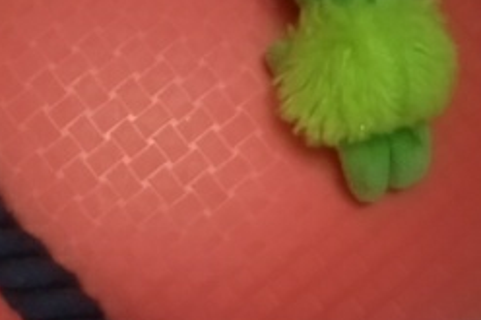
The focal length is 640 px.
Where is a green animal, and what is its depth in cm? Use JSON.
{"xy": [365, 66], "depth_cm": 14.8}
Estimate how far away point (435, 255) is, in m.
0.176
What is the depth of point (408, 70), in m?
0.146
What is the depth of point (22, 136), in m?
0.176
